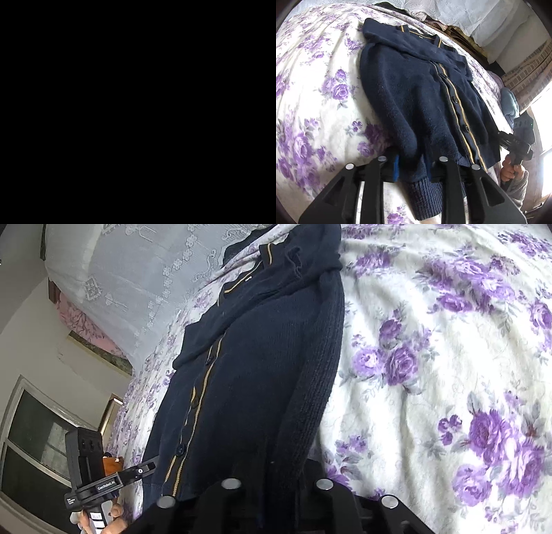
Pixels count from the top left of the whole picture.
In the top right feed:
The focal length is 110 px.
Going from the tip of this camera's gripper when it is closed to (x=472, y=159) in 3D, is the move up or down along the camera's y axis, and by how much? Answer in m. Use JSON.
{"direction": "down", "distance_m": 0.036}

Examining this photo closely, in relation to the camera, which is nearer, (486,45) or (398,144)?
(398,144)

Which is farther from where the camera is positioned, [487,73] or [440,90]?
[487,73]

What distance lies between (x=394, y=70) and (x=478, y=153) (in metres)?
0.18

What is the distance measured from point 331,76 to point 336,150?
0.277 feet

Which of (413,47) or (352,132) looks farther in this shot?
(413,47)

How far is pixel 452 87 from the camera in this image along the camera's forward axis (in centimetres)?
19.1

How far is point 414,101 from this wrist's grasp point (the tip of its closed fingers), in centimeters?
4.9

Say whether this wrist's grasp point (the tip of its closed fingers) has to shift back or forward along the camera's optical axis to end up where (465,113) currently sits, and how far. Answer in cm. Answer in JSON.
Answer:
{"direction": "forward", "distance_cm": 5.3}

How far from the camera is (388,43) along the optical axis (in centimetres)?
15.8

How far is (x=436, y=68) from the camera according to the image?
20.6cm

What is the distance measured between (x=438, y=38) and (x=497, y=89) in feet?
1.50

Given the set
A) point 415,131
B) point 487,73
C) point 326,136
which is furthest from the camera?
point 487,73

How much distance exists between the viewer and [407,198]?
0.08m

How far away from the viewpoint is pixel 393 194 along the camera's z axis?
7.7cm

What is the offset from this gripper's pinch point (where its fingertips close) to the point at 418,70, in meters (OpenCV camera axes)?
(0.010, -0.107, 0.040)

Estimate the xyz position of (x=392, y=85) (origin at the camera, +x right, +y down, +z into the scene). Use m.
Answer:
(-0.026, -0.035, 0.128)

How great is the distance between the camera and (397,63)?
0.503ft

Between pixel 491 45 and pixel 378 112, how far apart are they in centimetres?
98.3

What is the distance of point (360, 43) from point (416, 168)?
0.21 metres

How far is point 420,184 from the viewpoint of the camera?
86mm

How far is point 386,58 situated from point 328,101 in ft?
0.34

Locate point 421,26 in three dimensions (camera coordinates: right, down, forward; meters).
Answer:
(0.037, -0.345, 0.313)

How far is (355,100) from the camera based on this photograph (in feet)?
0.33

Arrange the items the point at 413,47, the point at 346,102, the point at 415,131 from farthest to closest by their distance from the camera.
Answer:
the point at 413,47 → the point at 415,131 → the point at 346,102

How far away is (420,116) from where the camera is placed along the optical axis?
0.12 meters

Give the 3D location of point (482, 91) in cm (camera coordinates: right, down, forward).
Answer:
(26.4, -8.3, 33.2)
